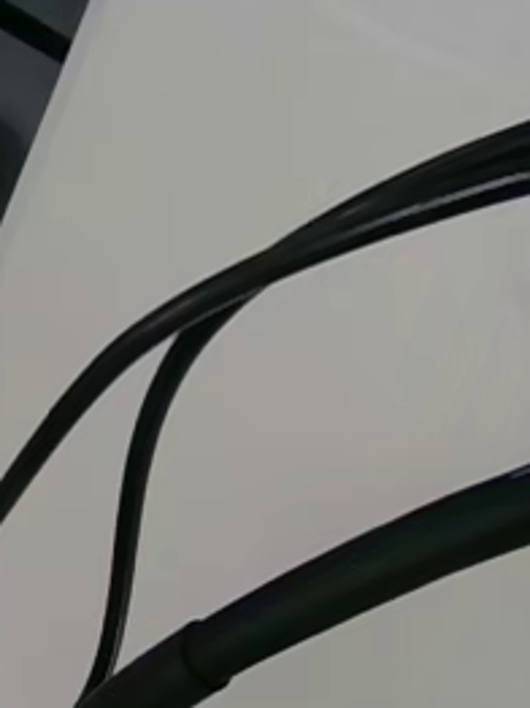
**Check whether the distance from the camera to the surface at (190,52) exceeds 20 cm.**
Yes

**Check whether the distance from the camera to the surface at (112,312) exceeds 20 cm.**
Yes

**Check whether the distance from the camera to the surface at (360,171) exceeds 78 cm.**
No

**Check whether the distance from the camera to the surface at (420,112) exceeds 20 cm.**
Yes

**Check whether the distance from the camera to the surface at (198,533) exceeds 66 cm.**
No

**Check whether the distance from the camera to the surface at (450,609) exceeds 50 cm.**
No

